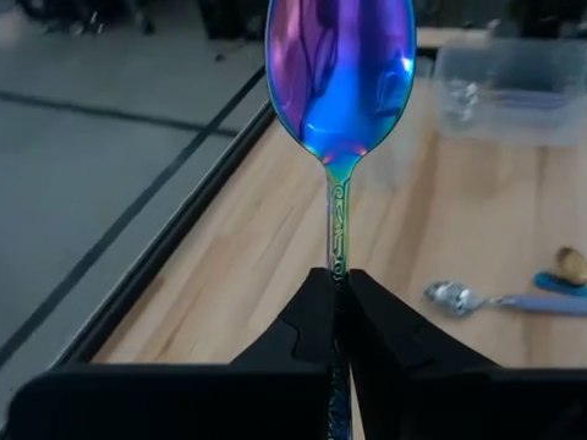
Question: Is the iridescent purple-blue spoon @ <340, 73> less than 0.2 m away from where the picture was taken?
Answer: yes

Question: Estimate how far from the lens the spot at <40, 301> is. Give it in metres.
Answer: Around 1.560 m.

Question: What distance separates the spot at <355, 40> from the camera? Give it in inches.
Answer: Depth: 4.1 in.

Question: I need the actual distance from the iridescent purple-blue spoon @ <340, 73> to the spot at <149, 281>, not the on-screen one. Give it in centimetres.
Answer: 40.6 cm or so.

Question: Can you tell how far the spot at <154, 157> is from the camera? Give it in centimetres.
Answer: I'd estimate 211.0 cm.

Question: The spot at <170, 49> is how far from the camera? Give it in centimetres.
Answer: Roughly 303.2 cm.

